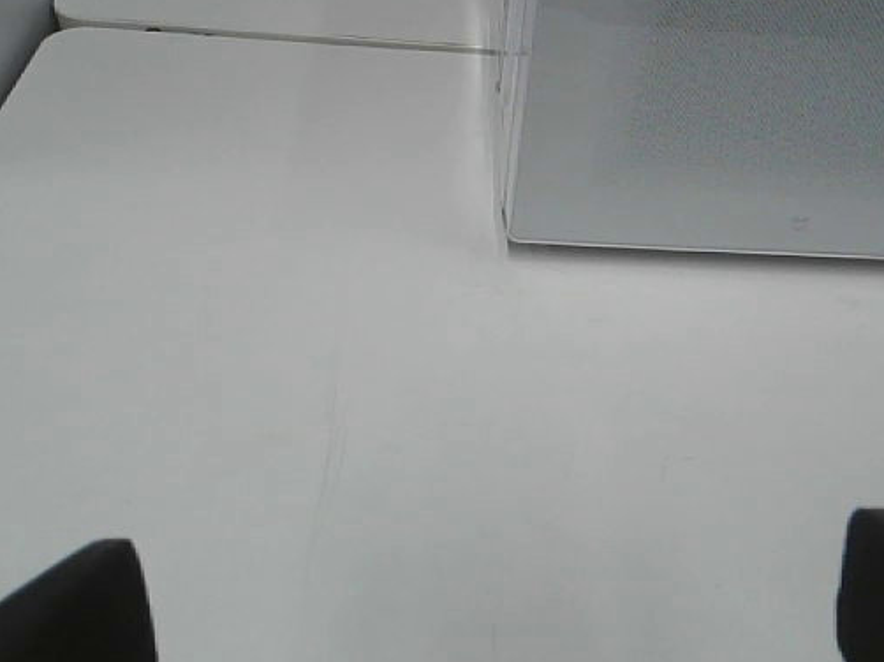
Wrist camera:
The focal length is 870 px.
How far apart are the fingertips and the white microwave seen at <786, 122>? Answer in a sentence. From the fingertips, the distance to the white microwave seen at <786, 122> comes to 16.3 inches.
